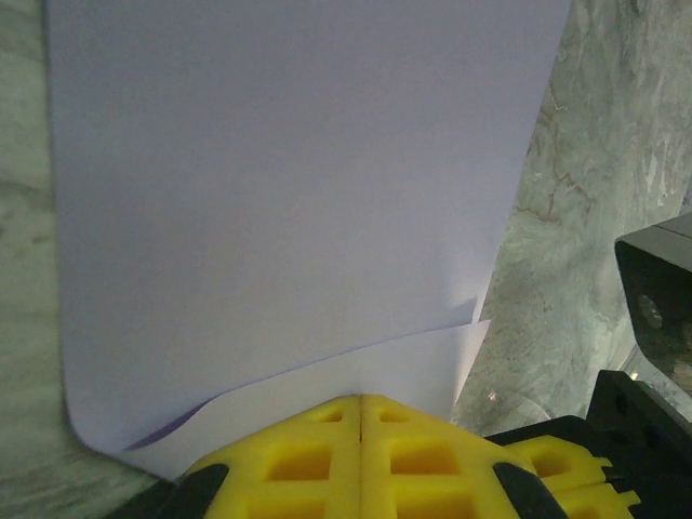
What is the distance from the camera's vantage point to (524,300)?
16.0 centimetres

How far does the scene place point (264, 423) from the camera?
0.074 meters

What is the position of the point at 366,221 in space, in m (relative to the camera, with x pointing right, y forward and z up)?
(0.003, 0.081, 0.007)

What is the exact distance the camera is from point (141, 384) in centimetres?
5.6

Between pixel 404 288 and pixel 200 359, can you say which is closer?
pixel 200 359

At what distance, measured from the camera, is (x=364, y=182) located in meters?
0.078

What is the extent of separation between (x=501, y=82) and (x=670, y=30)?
0.606 ft

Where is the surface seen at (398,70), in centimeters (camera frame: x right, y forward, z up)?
(0.9, 7.6, 3.4)

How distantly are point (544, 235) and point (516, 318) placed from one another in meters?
0.033

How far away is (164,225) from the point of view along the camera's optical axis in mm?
53

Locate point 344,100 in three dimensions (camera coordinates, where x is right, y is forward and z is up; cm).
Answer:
(-0.1, 6.9, 2.6)

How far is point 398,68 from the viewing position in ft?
0.250

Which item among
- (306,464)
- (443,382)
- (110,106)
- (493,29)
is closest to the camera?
(110,106)

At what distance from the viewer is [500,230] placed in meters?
0.126

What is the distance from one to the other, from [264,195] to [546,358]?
18.9 centimetres

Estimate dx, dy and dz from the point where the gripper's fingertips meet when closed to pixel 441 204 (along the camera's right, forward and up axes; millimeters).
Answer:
(20, 6, 48)

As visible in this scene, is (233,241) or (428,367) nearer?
(233,241)

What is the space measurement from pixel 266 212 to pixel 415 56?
42 mm

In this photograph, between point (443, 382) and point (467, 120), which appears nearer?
point (467, 120)

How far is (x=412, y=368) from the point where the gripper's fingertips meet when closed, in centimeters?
2.2

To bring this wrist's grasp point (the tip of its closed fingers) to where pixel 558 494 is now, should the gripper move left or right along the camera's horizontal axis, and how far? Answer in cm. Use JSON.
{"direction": "right", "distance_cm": 5.3}

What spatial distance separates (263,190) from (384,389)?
0.198 feet

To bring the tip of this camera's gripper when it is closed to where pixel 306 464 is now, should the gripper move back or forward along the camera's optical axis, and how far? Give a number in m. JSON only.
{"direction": "back", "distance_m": 0.021}

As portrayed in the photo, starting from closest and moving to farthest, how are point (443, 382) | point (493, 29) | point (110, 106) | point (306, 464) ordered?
point (110, 106) → point (306, 464) → point (493, 29) → point (443, 382)

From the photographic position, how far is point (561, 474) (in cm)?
11.8

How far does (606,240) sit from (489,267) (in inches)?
5.81

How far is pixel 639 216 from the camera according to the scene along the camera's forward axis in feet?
0.953
